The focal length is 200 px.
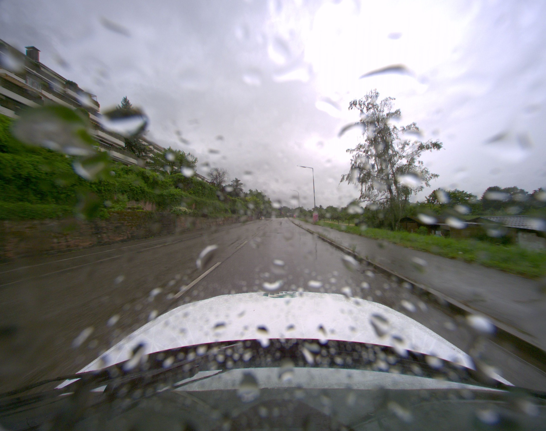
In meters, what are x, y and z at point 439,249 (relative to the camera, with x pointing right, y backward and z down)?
(5.30, -6.65, 1.13)

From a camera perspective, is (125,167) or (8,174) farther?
(125,167)

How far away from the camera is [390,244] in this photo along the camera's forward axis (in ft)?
29.2

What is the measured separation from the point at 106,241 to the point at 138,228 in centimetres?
259

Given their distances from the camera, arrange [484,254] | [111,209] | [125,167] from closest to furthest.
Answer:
[484,254]
[111,209]
[125,167]

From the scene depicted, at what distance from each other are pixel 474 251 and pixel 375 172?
16056 mm

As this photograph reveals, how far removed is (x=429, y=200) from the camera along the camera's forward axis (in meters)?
32.2

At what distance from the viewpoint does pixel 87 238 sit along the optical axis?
32.7 ft

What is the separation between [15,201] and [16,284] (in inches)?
330

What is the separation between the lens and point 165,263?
6.80 m

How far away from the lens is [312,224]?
29.4 m

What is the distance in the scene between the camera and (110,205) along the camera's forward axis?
12.5 metres

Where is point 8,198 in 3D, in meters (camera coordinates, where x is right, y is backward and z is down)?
(-10.21, -7.77, -0.59)

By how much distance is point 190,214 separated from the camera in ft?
71.7

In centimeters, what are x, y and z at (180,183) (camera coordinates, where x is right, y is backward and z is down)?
(-1109, -2357, -352)

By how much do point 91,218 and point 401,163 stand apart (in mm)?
28209

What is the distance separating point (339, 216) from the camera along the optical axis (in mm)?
65261

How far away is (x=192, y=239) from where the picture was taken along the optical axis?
1475 centimetres

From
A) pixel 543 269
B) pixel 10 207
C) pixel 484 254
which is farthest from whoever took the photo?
pixel 10 207

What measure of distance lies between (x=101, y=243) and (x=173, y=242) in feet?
11.1

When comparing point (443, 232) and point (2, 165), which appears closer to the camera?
point (2, 165)

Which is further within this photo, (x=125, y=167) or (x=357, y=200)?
(x=357, y=200)

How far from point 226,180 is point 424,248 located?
3484 cm
